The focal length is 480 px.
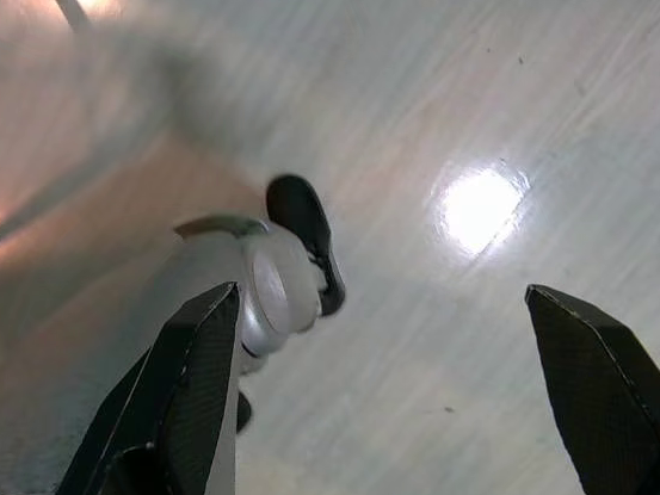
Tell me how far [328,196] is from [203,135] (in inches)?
6.60

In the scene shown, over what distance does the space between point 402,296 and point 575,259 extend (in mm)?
215

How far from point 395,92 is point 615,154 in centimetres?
27.2

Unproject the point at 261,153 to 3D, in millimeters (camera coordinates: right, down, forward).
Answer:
(-82, -114, 585)

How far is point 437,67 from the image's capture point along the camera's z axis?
55.8 cm

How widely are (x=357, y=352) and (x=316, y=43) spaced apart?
0.380 metres

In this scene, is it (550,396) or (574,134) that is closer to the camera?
(550,396)

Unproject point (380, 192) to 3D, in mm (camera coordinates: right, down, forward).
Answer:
(61, -67, 586)

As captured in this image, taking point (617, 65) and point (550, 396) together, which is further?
point (617, 65)

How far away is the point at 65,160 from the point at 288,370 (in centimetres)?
38.2

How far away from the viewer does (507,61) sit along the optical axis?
0.553 m

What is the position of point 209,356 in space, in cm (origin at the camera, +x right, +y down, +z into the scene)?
(-2.2, 2.0, 9.1)

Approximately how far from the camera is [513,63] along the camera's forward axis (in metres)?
0.553

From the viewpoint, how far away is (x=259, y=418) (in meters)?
0.643

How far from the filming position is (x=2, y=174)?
0.614 meters

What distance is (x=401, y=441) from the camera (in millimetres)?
628

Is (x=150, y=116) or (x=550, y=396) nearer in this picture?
(x=550, y=396)

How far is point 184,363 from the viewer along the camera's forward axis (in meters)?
0.081

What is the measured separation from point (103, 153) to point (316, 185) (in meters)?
0.265

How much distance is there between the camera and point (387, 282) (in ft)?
1.980

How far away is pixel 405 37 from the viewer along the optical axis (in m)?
0.555
